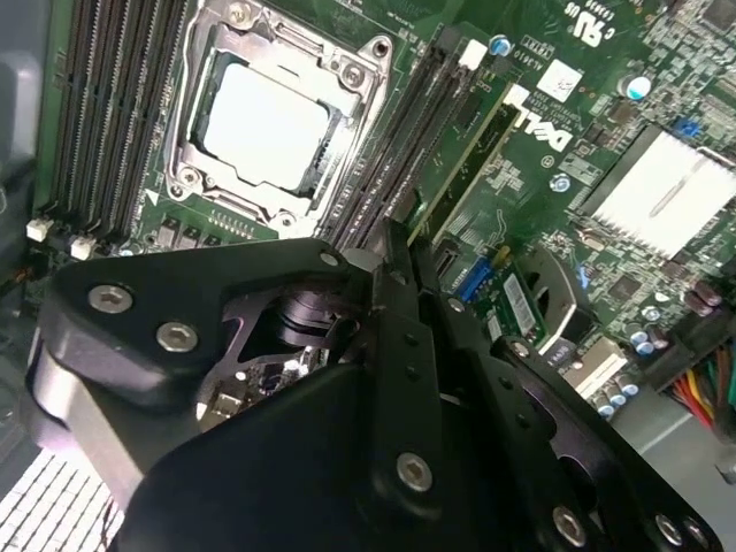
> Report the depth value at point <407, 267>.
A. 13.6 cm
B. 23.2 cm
A. 13.6 cm
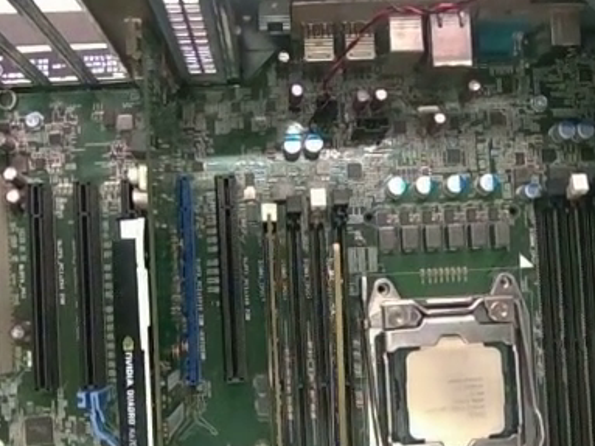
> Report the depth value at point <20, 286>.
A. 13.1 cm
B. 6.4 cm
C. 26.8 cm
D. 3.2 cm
C. 26.8 cm
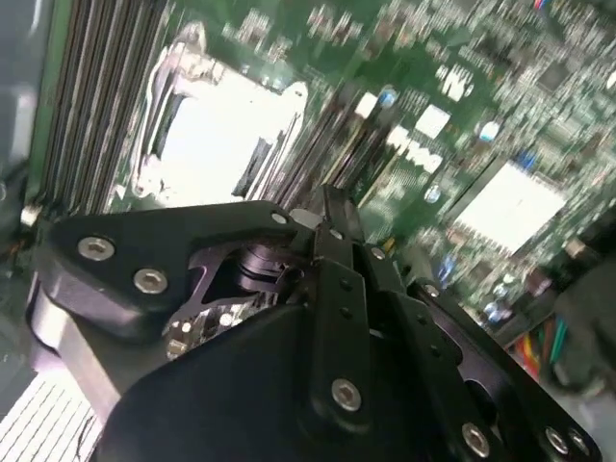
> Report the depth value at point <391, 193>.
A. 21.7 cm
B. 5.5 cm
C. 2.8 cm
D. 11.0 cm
A. 21.7 cm
